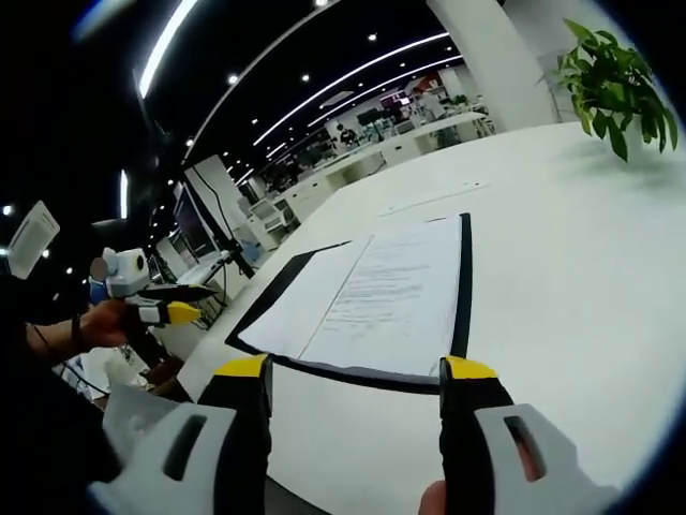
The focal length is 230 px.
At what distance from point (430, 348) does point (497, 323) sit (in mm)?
73

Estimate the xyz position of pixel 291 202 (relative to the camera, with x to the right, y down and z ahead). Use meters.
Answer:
(-0.832, -0.831, 2.967)

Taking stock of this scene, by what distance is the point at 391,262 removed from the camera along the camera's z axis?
356mm

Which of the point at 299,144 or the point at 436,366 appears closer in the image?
the point at 436,366

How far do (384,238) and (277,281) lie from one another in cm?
30.5

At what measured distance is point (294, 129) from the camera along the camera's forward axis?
16.424 feet

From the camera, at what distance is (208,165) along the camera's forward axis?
383.1 centimetres

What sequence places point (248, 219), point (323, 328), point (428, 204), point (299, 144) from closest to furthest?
point (323, 328) → point (428, 204) → point (248, 219) → point (299, 144)

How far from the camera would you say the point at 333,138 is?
5.099 m

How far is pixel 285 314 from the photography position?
0.396 metres

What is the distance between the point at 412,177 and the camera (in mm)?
741

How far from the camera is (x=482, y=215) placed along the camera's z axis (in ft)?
1.123

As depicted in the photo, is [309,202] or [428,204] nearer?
[428,204]

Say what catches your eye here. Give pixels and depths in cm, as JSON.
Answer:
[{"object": "folder", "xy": [375, 294], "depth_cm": 31.1}]

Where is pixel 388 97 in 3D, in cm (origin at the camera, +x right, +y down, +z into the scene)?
(83.5, -373.1, 406.9)

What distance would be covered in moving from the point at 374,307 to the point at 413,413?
151 mm

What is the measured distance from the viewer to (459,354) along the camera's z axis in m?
0.182

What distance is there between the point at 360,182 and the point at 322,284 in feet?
2.691
